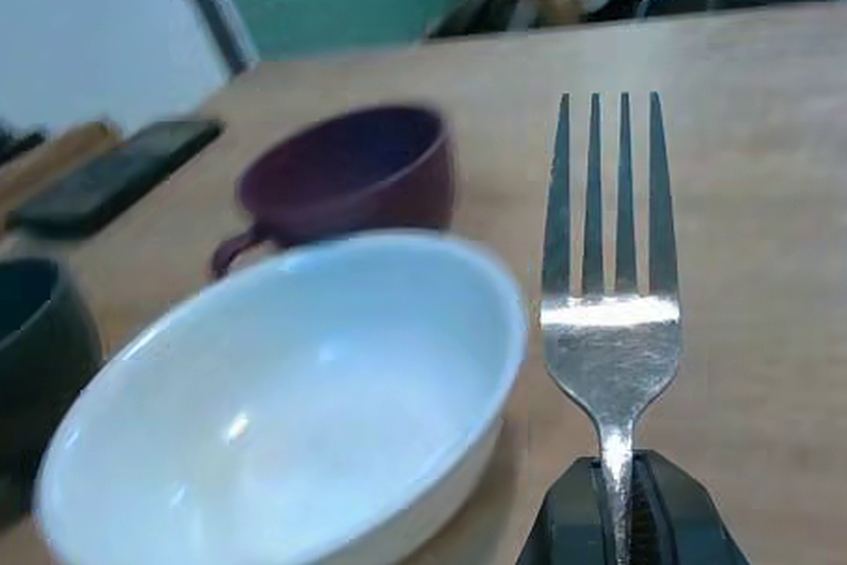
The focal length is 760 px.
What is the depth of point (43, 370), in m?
0.263
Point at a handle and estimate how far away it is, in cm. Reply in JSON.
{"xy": [232, 248], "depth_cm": 28.6}
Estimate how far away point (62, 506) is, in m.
0.207
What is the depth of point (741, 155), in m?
0.361
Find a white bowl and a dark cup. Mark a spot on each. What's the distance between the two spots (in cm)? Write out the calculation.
White bowl: at (297, 426), depth ≈ 27.1 cm
Dark cup: at (398, 183), depth ≈ 27.0 cm
Difference across the image ≈ 9.4 cm
Depth difference = 27.1 − 27.0 = 0.1 cm
Total distance = √(difference across the image² + depth difference²) = √(9.4² + 0.1²) = 9.4 cm
